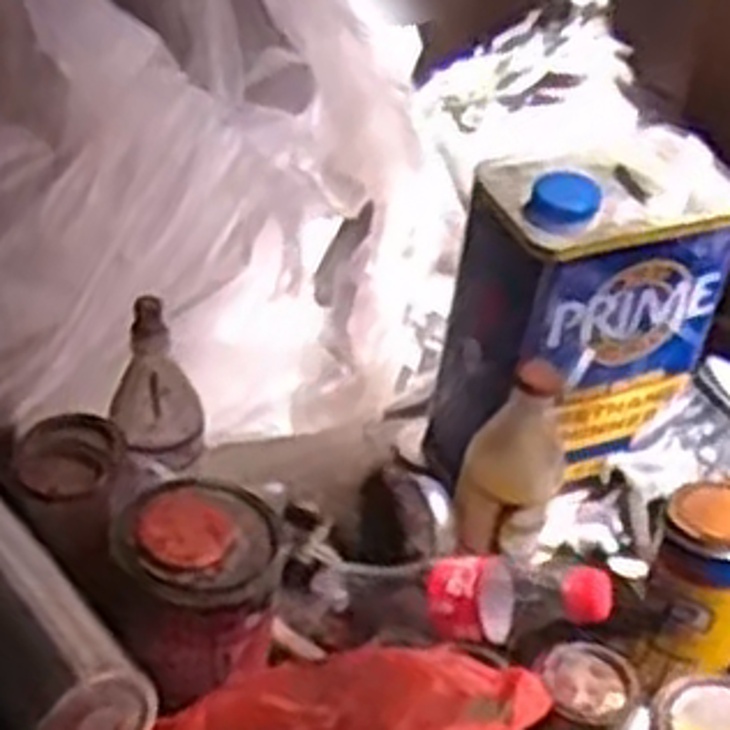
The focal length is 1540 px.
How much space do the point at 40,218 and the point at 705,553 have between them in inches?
20.42

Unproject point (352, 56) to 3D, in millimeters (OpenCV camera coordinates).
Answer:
(-11, -239, 1231)

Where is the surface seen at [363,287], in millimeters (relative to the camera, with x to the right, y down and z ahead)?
(-2, -63, 1275)

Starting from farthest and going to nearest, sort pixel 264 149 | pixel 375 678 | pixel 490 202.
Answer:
1. pixel 264 149
2. pixel 490 202
3. pixel 375 678

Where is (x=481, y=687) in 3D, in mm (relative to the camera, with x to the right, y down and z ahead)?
(66, 181, 861)

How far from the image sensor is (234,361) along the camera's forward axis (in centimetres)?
126.1

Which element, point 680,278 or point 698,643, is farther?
point 680,278

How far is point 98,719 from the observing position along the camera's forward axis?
815 millimetres

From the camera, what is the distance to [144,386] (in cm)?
106.0

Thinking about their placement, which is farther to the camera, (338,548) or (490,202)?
(338,548)

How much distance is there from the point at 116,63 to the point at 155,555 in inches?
17.87

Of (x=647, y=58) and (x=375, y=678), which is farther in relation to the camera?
(x=647, y=58)

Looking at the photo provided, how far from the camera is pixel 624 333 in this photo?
1.075 metres

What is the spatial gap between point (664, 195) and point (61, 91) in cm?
45.2

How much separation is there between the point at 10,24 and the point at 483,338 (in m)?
0.440

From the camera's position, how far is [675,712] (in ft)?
2.823

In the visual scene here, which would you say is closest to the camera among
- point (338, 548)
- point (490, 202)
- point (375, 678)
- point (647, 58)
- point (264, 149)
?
point (375, 678)

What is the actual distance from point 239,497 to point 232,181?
37.1 centimetres

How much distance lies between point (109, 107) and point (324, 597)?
42.2 centimetres

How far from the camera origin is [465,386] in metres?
1.128

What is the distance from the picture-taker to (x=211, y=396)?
126.5 cm

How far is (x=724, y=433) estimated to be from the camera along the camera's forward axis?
3.628 ft

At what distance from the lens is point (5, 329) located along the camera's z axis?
3.522ft
